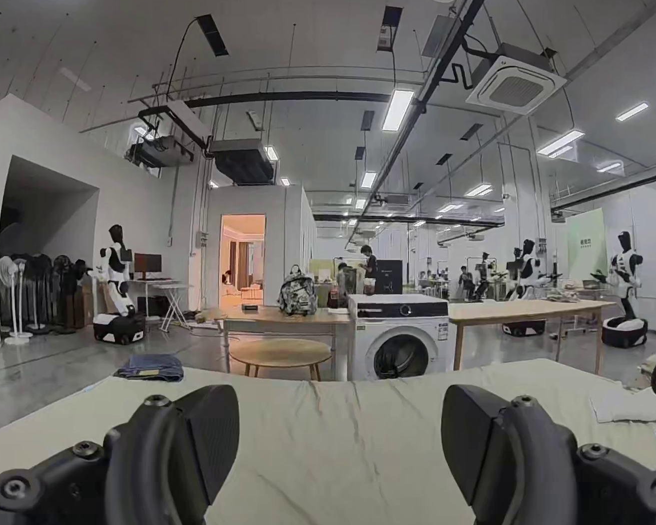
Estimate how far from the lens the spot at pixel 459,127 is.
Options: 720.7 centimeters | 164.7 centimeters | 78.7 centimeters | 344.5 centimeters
720.7 centimeters
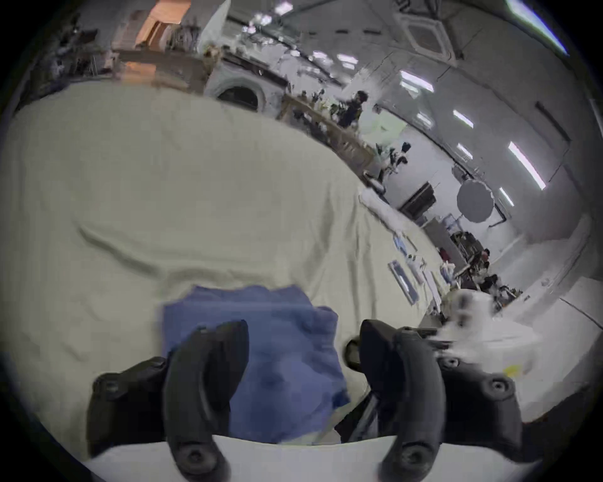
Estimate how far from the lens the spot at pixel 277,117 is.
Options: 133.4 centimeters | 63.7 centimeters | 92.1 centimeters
133.4 centimeters
